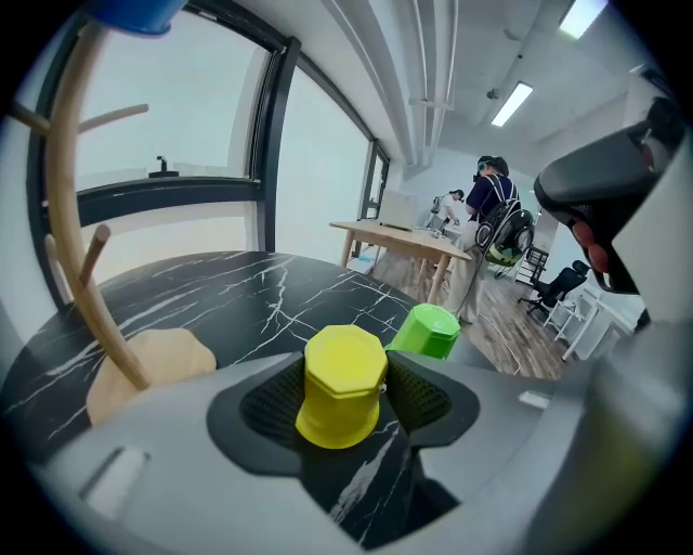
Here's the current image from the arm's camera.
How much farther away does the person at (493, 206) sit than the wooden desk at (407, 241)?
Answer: The additional distance from the camera to the person at (493, 206), beyond the wooden desk at (407, 241), is 14.2 centimetres.
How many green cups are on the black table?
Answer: There is one green cup on the black table.
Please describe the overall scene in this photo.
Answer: A gripper is around a yellow cup above a round black table with white marble-like veins, where a green cup and a wooden rack also stand. Behind it is a bright room with large windows, a wooden-floor look, desks and an office chair. People are standing near a light wooden desk in the background.
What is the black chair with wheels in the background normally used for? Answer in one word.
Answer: Sitting
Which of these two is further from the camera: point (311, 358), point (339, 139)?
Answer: From the camera's viewpoint, the farther of point (311, 358) and point (339, 139) is point (339, 139).
